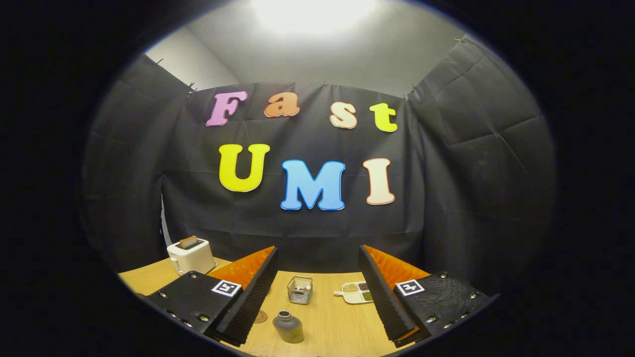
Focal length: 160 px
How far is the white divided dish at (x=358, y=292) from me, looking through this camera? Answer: about 0.464 m
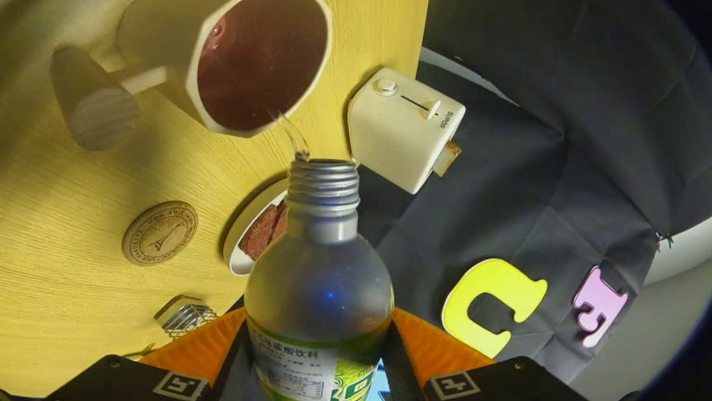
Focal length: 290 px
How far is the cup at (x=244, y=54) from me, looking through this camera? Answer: about 0.137 m
